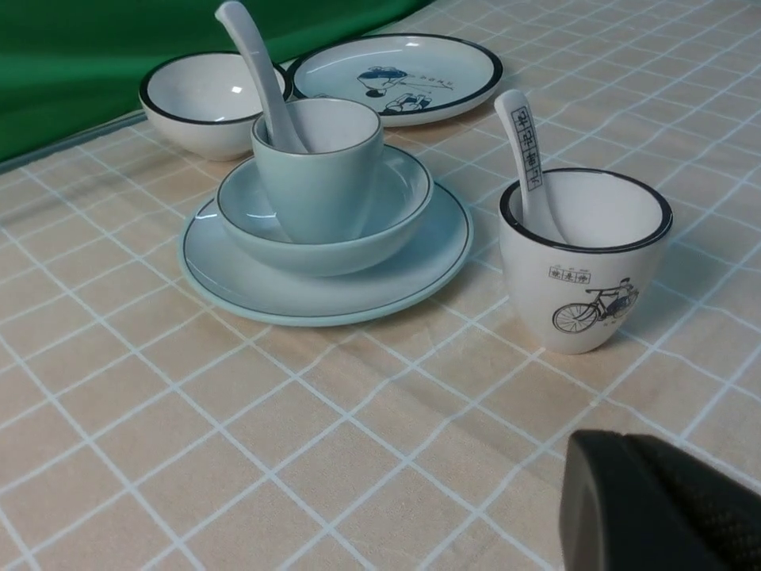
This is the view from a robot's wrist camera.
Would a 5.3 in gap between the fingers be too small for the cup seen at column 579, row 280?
no
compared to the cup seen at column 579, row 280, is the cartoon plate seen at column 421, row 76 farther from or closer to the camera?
farther
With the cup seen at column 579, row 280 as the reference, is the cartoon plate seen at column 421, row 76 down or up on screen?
up
